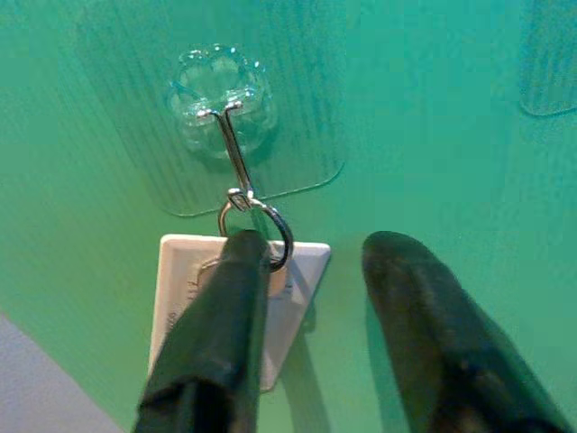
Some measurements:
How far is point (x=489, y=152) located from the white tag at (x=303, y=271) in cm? 6.9 centimetres
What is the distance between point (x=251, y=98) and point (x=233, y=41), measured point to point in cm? 1.5 centimetres
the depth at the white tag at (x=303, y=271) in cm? 12.3 centimetres
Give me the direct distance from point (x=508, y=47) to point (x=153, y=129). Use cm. 9.7 centimetres
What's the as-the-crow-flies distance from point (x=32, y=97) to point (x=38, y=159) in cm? 1.8 centimetres
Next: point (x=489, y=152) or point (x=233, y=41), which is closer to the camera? point (x=233, y=41)
